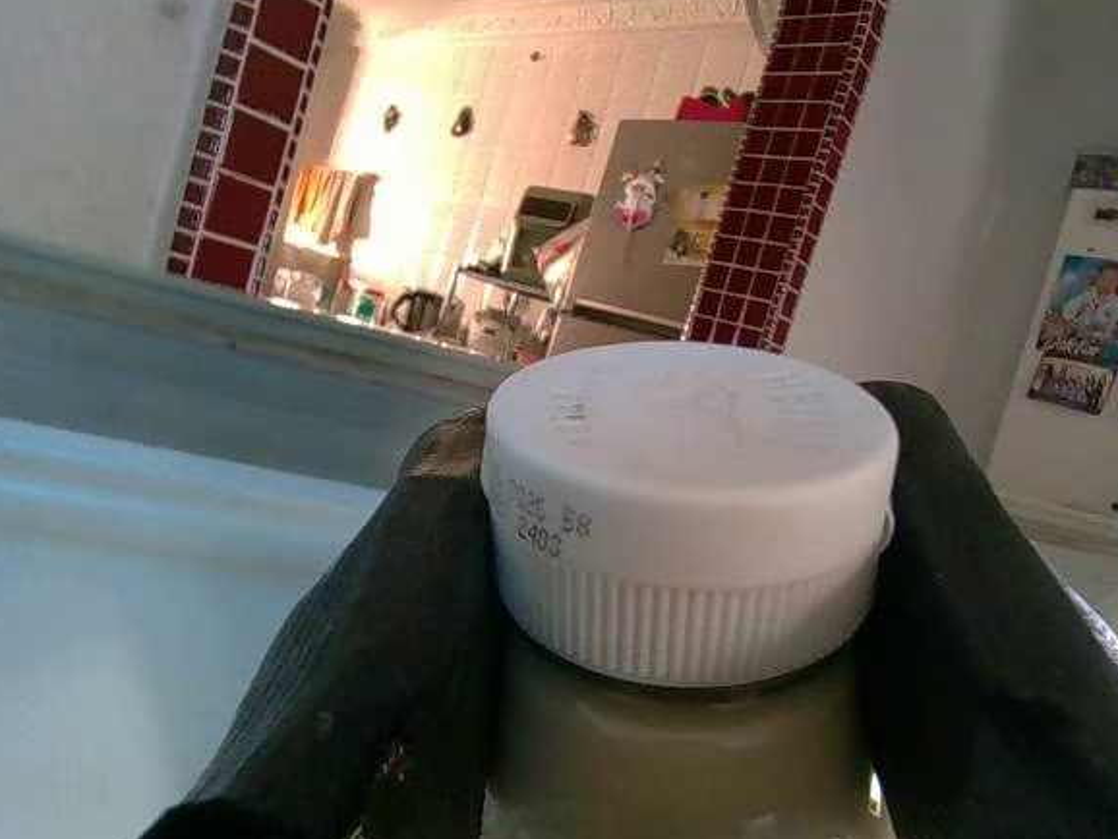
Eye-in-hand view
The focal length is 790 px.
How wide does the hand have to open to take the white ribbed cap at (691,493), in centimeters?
3.3 centimeters

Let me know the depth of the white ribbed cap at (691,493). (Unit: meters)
0.057 meters

